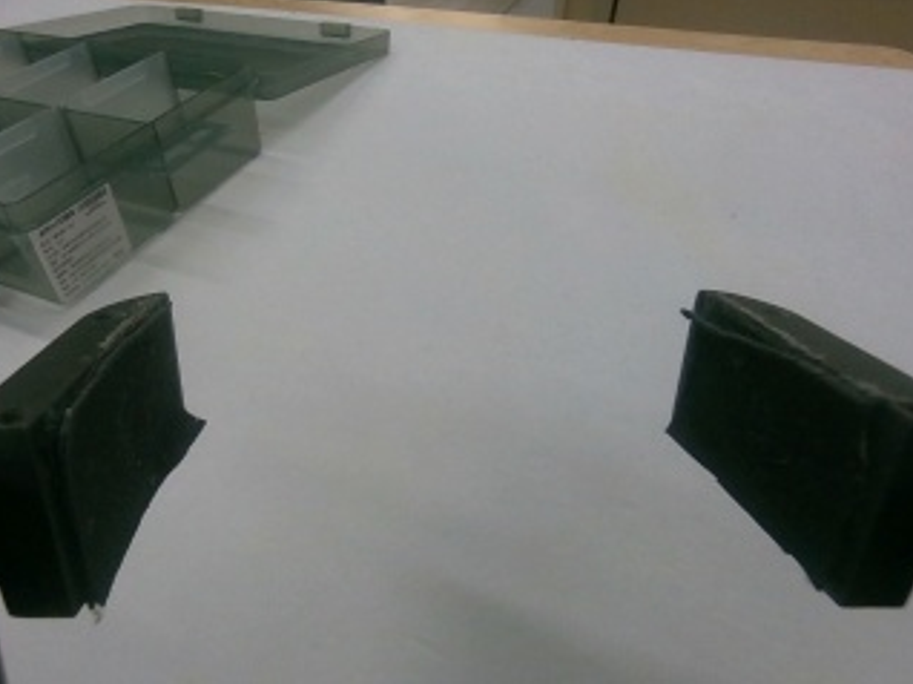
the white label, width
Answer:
about 0.032 m
